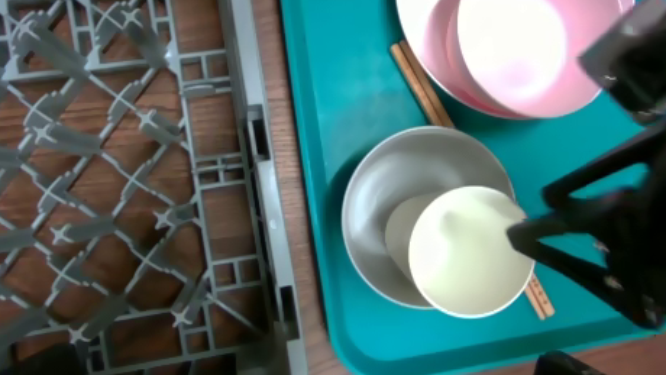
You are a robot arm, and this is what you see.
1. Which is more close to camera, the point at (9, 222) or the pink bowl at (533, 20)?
the point at (9, 222)
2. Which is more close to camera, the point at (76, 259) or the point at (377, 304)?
the point at (76, 259)
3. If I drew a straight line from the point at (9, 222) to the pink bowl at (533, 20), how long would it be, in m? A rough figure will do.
around 0.41m
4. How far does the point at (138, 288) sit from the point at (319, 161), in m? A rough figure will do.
around 0.15m
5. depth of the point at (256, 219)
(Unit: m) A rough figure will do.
around 0.32m
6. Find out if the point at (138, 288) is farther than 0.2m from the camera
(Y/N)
Y
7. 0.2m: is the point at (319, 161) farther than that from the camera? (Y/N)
Y
